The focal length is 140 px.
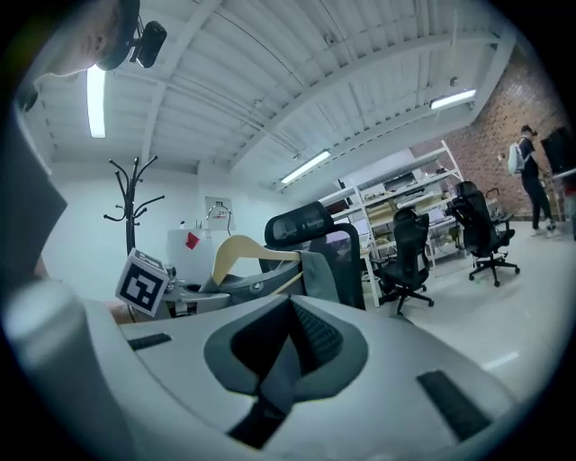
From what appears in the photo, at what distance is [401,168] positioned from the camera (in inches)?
73.82

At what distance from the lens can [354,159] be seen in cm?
279.6

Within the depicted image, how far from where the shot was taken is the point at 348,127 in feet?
6.809

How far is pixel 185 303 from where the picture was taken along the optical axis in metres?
0.159

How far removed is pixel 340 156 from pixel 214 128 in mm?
2715

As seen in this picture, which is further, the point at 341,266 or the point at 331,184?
the point at 331,184

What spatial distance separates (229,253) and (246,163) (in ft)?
9.053

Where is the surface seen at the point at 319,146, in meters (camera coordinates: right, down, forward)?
(0.619, -1.711, 2.528)

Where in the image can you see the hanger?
(245, 254)

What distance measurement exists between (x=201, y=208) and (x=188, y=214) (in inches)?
9.13

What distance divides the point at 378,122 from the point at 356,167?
1.091 meters

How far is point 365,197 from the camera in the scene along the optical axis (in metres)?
2.289

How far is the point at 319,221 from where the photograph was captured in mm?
608

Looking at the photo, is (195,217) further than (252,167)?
No

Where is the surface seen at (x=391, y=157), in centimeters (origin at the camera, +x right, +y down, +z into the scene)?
(247.2, -175.5, 264.0)

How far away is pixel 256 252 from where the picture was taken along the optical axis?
27.2 centimetres

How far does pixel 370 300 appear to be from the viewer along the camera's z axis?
1582mm

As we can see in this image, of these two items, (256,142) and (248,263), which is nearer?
(256,142)
